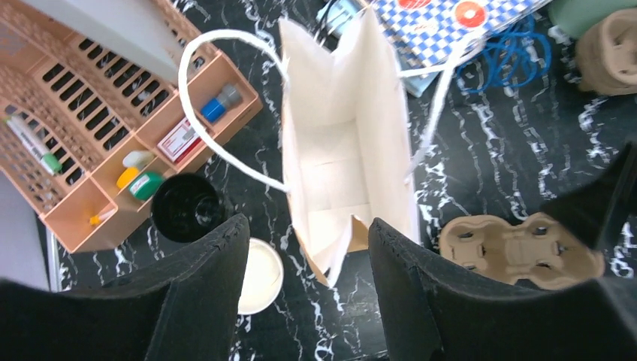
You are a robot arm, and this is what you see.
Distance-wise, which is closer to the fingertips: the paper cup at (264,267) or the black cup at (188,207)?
The paper cup
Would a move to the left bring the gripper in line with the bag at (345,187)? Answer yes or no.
No
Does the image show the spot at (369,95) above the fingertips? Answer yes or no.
Yes
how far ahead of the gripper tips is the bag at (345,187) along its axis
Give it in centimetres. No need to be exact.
23 centimetres
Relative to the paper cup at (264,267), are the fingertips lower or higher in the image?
Higher
